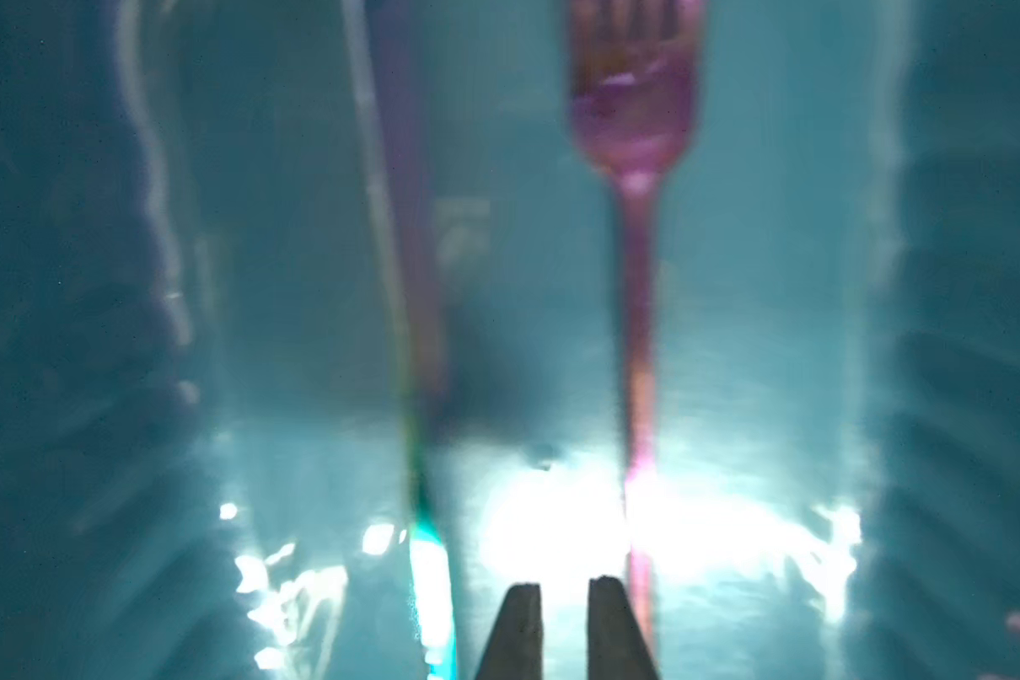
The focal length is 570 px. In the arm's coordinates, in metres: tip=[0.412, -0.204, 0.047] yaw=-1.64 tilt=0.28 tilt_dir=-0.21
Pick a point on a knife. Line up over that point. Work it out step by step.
Knife: pixel (386, 252)
Going straight down, the gripper lands at: (543, 520)
Error right in the image ~ -0.029 m
Error up in the image ~ 0.054 m
Image right, in the arm's axes = (cos(yaw), sin(yaw)) = (cos(-1.64), sin(-1.64)) = (-0.069, -0.998)
Image up, in the arm's axes = (-sin(yaw), cos(yaw)) = (0.998, -0.069)
Move = error right * image right + error up * image up = -0.029 * (-0.069, -0.998) + 0.054 * (0.998, -0.069) = (0.056, 0.025) m
Goal = tip + move = (0.412, -0.204) + (0.056, 0.025) = (0.468, -0.179) m
Distance to move = sqrt(0.056**2 + 0.025**2) = 0.061 m
Lined up to begin with (within 0.02 m)? 0.061 >= 0.02, so no
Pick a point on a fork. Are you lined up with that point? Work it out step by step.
Fork: pixel (637, 147)
Going straight down, the gripper lands at: (543, 520)
Error right in the image ~ 0.018 m
Error up in the image ~ 0.072 m
Image right, in the arm's axes = (cos(yaw), sin(yaw)) = (cos(-1.64), sin(-1.64)) = (-0.069, -0.998)
Image up, in the arm's axes = (-sin(yaw), cos(yaw)) = (0.998, -0.069)
Move = error right * image right + error up * image up = 0.018 * (-0.069, -0.998) + 0.072 * (0.998, -0.069) = (0.071, -0.023) m
Goal = tip + move = (0.412, -0.204) + (0.071, -0.023) = (0.483, -0.227) m
Distance to move = sqrt(0.071**2 + (-0.023)**2) = 0.075 m
Lined up (within 0.02 m)? 0.075 >= 0.02, so no
